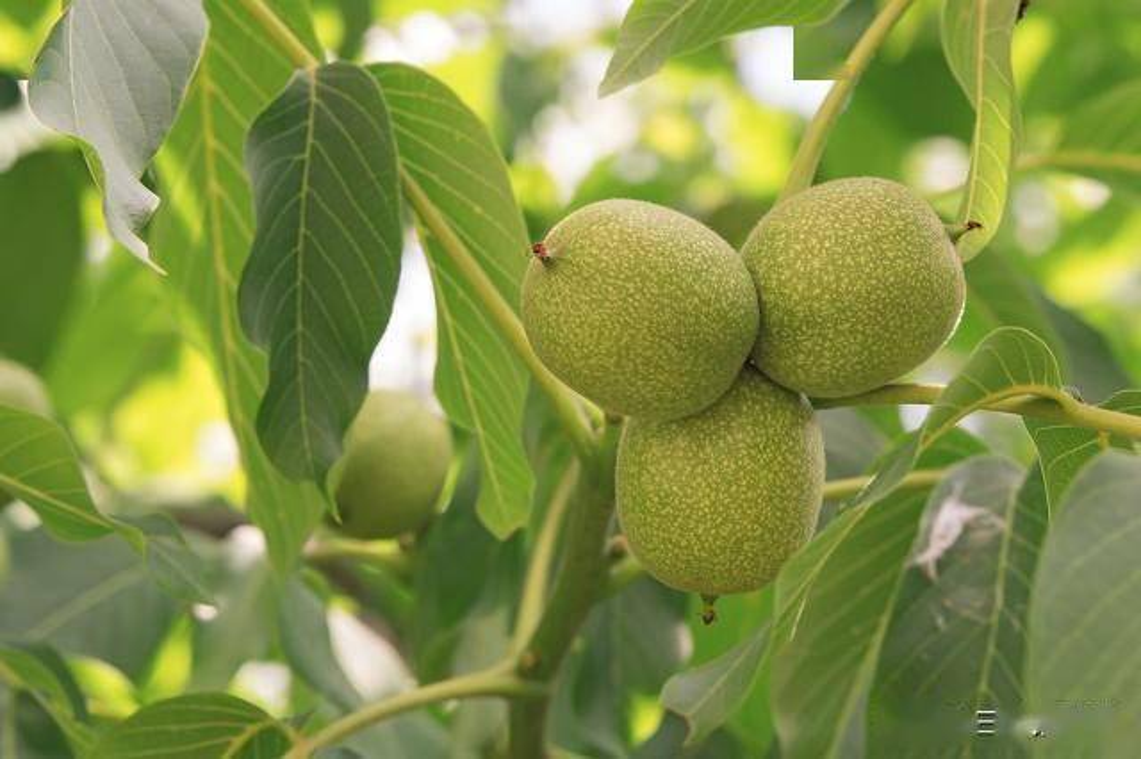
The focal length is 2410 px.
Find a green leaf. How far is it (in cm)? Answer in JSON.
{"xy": [501, 257], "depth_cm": 55.5}
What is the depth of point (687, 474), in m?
0.50
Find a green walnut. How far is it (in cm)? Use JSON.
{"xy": [640, 309], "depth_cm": 48.8}
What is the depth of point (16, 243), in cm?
78.1
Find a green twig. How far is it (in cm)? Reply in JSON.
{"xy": [503, 319], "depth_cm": 53.7}
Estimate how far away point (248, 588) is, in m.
0.66
